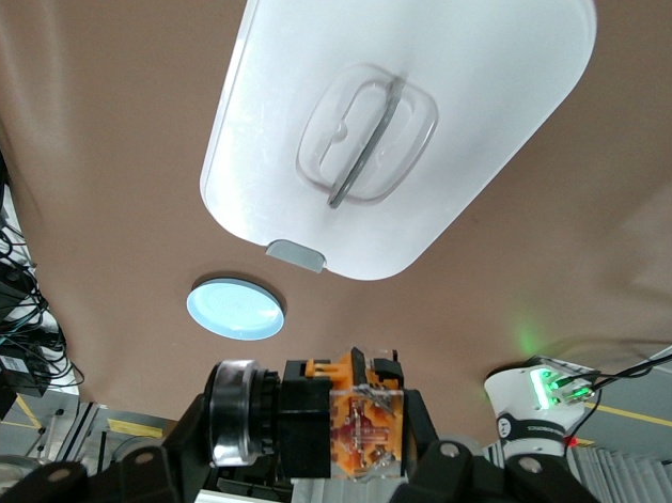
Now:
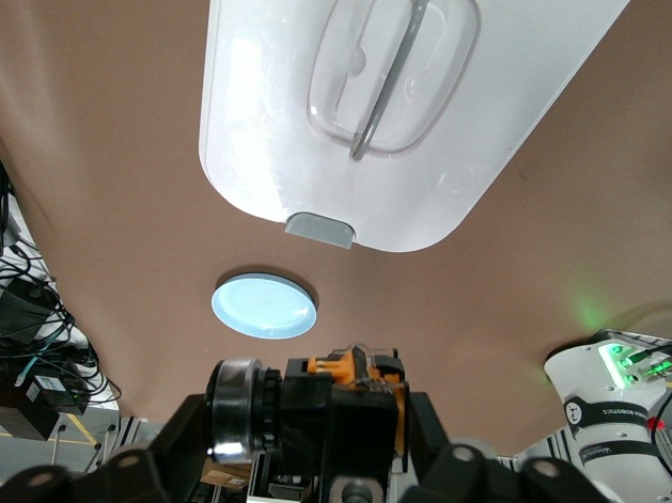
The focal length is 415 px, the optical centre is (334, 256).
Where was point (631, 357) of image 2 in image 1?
[558, 381]
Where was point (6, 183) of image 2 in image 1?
[4, 174]
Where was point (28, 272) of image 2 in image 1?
[8, 256]
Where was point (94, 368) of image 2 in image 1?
[60, 353]
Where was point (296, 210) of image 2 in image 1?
[277, 238]
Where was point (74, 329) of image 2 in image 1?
[46, 313]
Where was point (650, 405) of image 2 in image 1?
[568, 424]
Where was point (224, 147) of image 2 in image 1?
[223, 182]
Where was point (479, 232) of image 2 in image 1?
[435, 262]
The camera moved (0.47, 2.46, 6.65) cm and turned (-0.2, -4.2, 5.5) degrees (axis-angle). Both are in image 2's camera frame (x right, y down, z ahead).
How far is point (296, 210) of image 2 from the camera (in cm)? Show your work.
Same point in image 1: (277, 238)
Lens distortion: small
Without the rotation = (277, 238) rotated by (0.2, 4.2, -5.5) degrees = (306, 241)
Disparity in y = 241 - 210 = 31 px
Pixels from centre = 241 - 256 = -15 px
Depth = (focal length * move down - pixels from centre * move ahead) / disparity = (415 * 2.46 - (-15) * 6.65) / 31 = (1020.9 - (-99.75)) / 31 = 1120.65 / 31 = 36.2 cm
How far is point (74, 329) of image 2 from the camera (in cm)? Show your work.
Same point in image 1: (46, 313)
Lens distortion: small
Without the rotation = (46, 313) rotated by (0.2, 4.2, -5.5) degrees = (95, 334)
Disparity in x = 95 - 74 = 21 px
Pixels from centre = 95 - 334 = -239 px
Depth = (focal length * move right - pixels from centre * move ahead) / disparity = (415 * 0.47 - (-239) * 6.65) / 21 = (195.05 - (-1589.35)) / 21 = 1784.4 / 21 = 85.0 cm
